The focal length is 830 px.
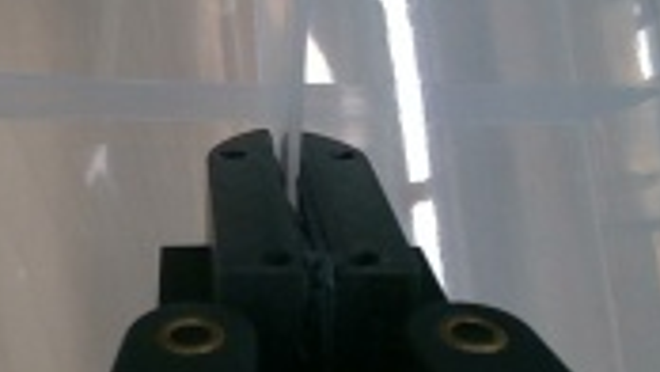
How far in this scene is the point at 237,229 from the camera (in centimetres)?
8.6

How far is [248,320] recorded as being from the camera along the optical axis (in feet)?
0.238

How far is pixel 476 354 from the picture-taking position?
72 mm

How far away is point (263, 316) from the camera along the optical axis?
7.9 centimetres

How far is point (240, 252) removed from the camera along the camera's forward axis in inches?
3.21

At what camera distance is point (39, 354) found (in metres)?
0.264

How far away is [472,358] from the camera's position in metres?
0.072
